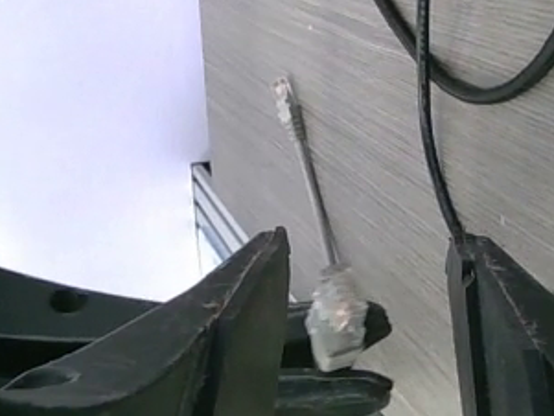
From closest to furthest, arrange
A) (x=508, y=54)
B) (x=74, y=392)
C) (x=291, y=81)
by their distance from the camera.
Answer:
(x=74, y=392) < (x=508, y=54) < (x=291, y=81)

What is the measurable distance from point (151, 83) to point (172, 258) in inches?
8.23

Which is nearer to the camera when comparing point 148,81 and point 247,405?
point 247,405

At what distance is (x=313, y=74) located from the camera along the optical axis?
0.441 m

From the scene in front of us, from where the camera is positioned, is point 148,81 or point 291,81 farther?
point 148,81

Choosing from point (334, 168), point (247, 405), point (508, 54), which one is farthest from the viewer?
point (334, 168)

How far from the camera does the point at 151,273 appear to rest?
858mm

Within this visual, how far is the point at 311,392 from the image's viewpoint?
0.176 meters

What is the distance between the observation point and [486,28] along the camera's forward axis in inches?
10.52

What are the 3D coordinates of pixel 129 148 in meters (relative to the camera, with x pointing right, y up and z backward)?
(-0.152, 0.064, -0.784)

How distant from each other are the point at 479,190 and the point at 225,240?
461mm

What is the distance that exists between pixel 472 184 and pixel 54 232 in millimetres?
589

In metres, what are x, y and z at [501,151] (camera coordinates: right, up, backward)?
(0.088, 0.022, -0.273)

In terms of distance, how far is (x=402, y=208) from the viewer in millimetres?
364

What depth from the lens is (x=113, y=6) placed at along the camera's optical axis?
0.717 m

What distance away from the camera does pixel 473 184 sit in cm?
29.7

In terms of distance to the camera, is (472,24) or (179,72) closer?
(472,24)

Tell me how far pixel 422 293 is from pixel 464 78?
119mm

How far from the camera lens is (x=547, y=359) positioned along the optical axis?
0.078 meters

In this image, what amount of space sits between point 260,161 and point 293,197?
68mm

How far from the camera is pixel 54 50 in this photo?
0.718 m

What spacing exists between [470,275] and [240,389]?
0.049 m

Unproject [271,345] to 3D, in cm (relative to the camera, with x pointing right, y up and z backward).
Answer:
(-0.1, -2.3, -12.4)
